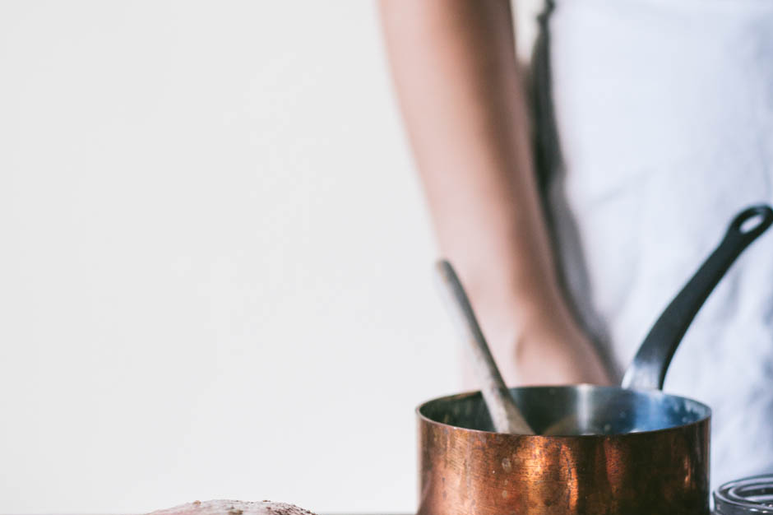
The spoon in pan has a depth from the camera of 34.3 inches.
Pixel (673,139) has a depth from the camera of 47.4 inches.
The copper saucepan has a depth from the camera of 30.0 inches.
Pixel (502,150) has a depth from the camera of 48.3 inches.
